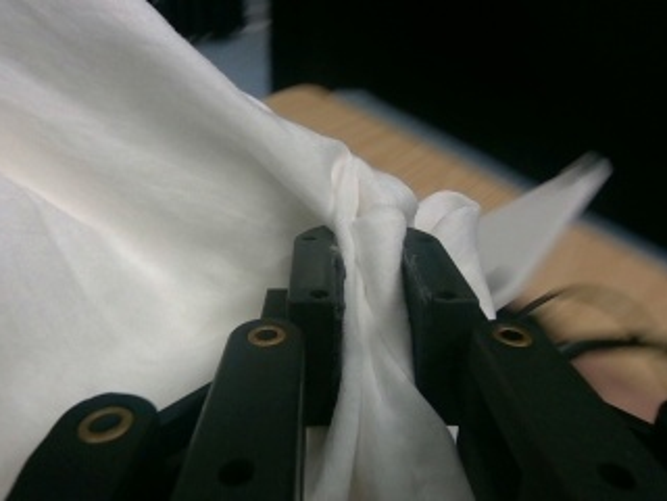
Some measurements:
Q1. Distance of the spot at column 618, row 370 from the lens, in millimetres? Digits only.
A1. 315

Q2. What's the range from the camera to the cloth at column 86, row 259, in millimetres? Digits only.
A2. 167

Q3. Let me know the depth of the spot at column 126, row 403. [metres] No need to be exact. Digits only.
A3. 0.06

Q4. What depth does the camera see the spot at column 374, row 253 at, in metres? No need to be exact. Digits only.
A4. 0.10

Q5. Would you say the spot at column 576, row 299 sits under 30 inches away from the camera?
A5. yep

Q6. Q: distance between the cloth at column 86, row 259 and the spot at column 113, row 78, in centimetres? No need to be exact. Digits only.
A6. 7

